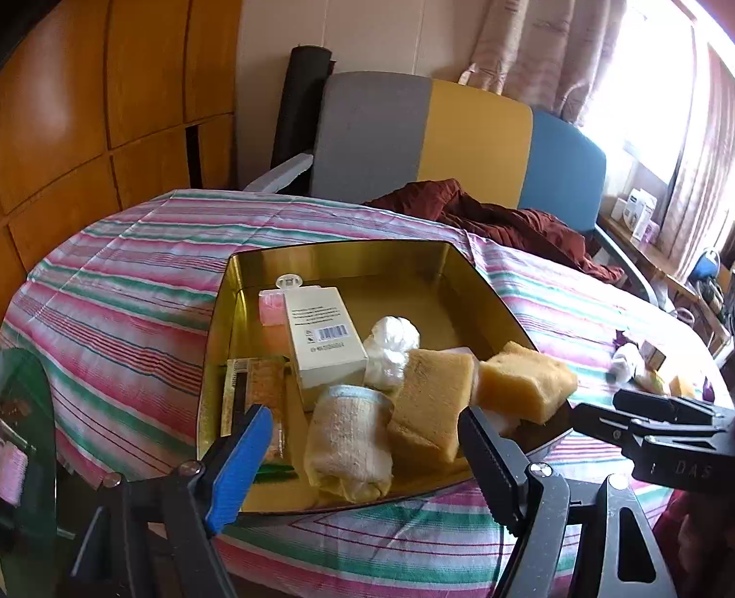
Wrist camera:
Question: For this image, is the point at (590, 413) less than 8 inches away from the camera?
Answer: Yep.

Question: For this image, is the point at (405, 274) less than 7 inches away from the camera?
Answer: Nope.

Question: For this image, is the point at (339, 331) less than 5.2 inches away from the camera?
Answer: Nope.

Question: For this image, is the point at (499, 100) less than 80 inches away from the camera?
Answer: Yep.

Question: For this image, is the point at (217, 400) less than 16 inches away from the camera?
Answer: Yep.

